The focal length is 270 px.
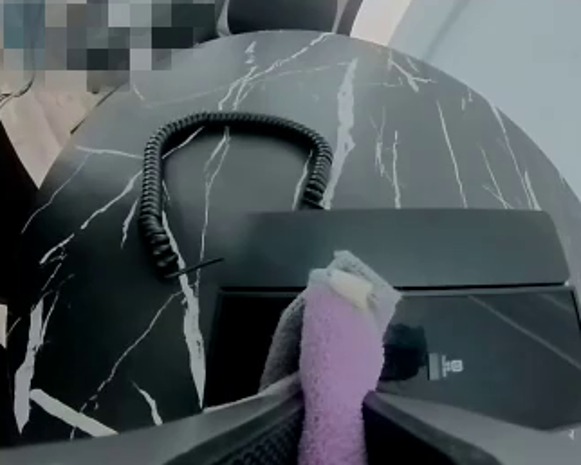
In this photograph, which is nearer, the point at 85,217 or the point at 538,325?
the point at 538,325

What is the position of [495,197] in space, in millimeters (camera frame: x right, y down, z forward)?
(250, -50, 282)

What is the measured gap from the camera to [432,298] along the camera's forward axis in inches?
4.48

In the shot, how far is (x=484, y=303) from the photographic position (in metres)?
0.10

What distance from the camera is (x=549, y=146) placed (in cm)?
52.6

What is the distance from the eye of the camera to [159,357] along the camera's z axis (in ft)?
0.45

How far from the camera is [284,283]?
13.4 cm

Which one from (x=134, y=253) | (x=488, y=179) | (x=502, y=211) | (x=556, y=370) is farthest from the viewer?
(x=488, y=179)

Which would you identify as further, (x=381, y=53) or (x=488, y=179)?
(x=381, y=53)

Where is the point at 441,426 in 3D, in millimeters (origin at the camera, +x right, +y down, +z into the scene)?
(43, 57, 60)

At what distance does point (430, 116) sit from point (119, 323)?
1.345 ft

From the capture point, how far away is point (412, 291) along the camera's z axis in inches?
4.67

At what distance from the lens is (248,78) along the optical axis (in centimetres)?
28.3

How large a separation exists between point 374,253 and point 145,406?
148 mm

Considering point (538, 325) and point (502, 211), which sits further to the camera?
point (502, 211)

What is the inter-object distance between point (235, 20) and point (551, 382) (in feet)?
3.35

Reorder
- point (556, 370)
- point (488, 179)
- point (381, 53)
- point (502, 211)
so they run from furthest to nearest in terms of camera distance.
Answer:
point (381, 53)
point (488, 179)
point (502, 211)
point (556, 370)

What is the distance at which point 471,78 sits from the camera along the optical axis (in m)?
0.60

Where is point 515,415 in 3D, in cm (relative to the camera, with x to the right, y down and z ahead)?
(9.4, 7.7, 7.7)

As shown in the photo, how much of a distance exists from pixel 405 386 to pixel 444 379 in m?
0.02

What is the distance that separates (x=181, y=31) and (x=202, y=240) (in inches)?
40.13

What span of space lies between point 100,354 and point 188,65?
11.25 inches

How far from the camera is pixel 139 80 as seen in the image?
9.85 inches
